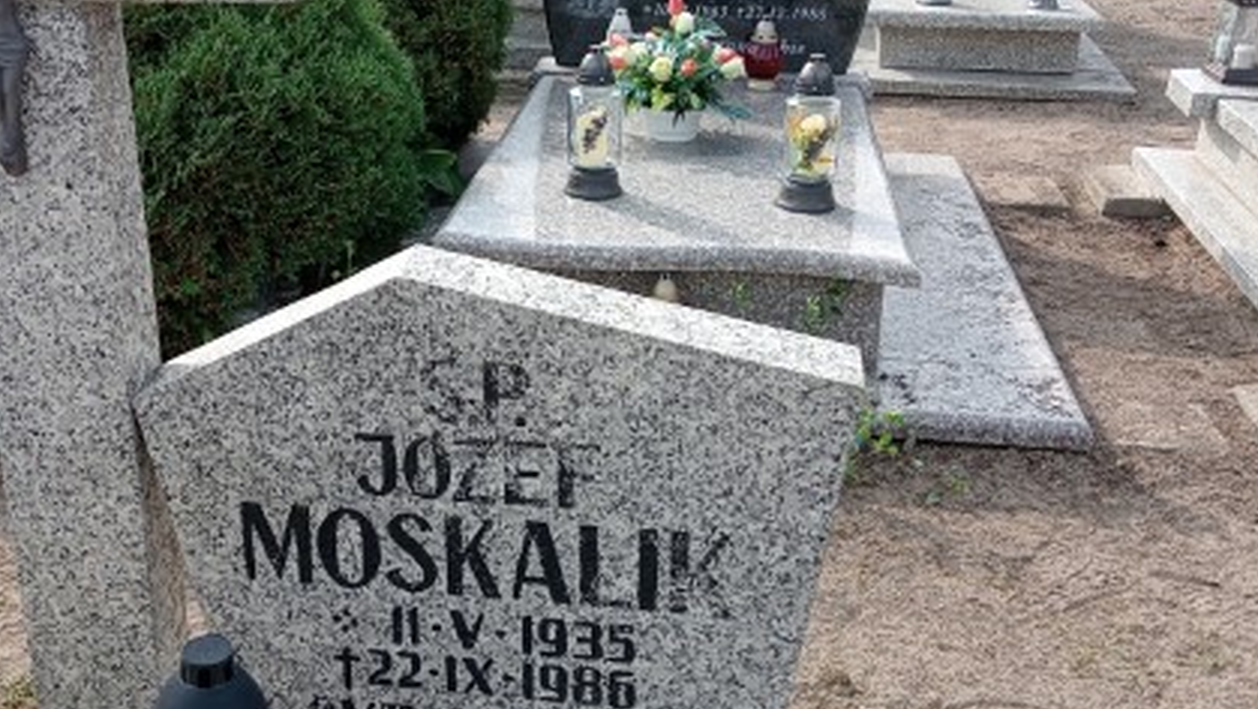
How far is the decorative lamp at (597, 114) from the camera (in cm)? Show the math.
Endpoints: (593, 46), (593, 202)
True span ≈ 35.2 cm
Apparent span = 202 - 46 = 156 px
Focal length ≈ 1550 px
Distance = focal length · true span / apparent span = 1550 · 35.2 / 156 = 349.7 cm
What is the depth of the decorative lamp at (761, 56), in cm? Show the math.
Endpoints: (763, 18), (763, 86)
True span ≈ 20.2 cm
Apparent span = 86 - 18 = 68 px
Distance = focal length · true span / apparent span = 1550 · 20.2 / 68 = 460.4 cm
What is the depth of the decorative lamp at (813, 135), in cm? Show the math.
Endpoints: (816, 54), (806, 214)
True span ≈ 35.5 cm
Apparent span = √((816 - 806)² + (214 - 54)²) = 160 px
Distance = focal length · true span / apparent span = 1550 · 35.5 / 160 = 343.9 cm
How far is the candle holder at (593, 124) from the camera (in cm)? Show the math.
Endpoints: (593, 46), (593, 202)
True span ≈ 35.2 cm
Apparent span = 202 - 46 = 156 px
Distance = focal length · true span / apparent span = 1550 · 35.2 / 156 = 349.7 cm
